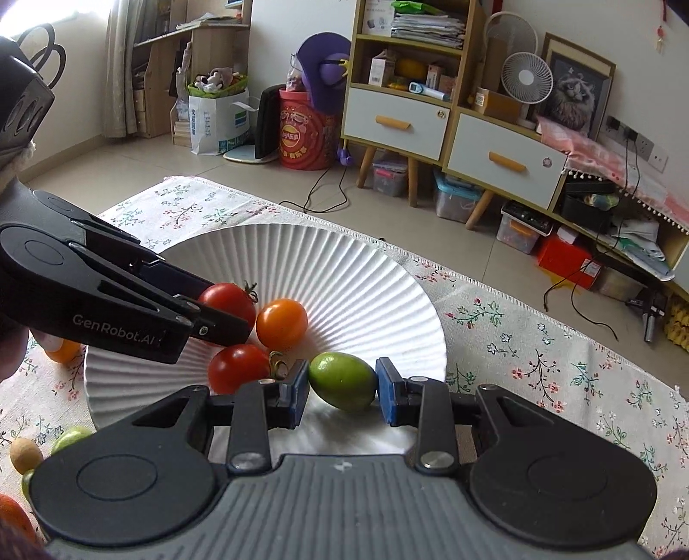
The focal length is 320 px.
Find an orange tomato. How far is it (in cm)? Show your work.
Location: (283, 319)
Endpoints: (264, 307), (299, 341)
Size in the image = √((299 - 264)² + (341 - 307)²) = 49 px
Physical size ≈ 2.9 cm
Depth = focal length × physical size / size in the image = 320 × 2.9 / 49 = 18.9 cm
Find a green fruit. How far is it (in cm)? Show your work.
Location: (343, 380)
Endpoints: (333, 406), (350, 355)
Size in the image = √((350 - 333)² + (406 - 355)²) = 54 px
Physical size ≈ 2.4 cm
Depth = focal length × physical size / size in the image = 320 × 2.4 / 54 = 14.2 cm
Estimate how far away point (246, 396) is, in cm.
9.0
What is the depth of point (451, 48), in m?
0.70
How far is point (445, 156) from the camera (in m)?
0.92
